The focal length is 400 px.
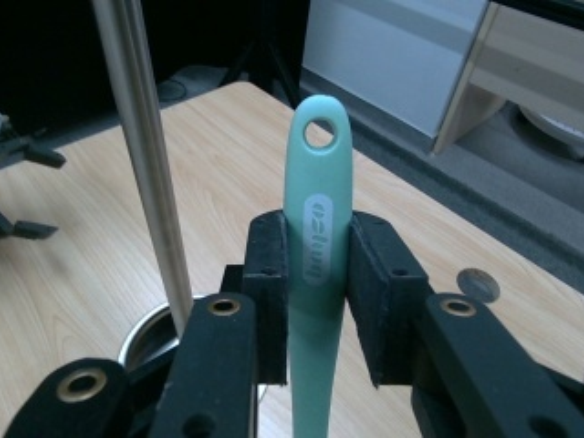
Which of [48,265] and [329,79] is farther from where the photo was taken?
[329,79]

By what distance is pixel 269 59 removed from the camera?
5.221ft

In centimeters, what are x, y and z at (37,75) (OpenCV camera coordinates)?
(-88.3, -49.7, 134.4)

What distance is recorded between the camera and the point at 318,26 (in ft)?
5.873

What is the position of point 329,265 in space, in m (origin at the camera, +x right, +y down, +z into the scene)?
(0.010, 0.012, 0.104)

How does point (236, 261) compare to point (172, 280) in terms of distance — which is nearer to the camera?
point (172, 280)

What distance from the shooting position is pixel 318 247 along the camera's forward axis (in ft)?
0.332

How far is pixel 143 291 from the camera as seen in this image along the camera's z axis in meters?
0.434

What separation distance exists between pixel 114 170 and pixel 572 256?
4.772 feet

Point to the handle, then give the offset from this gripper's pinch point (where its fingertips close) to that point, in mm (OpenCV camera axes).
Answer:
[318, 210], offset (0, -8, -15)

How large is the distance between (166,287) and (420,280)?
0.231 meters

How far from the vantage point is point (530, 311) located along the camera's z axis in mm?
449

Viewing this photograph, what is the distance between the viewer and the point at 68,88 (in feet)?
4.756

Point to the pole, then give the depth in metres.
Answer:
[143,145], 0.186 metres

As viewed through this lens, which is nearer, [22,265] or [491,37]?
[22,265]

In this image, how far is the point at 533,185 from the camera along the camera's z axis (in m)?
1.580

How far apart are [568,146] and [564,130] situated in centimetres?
18.1

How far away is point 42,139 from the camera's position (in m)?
1.497

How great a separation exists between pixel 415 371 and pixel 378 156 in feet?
5.451
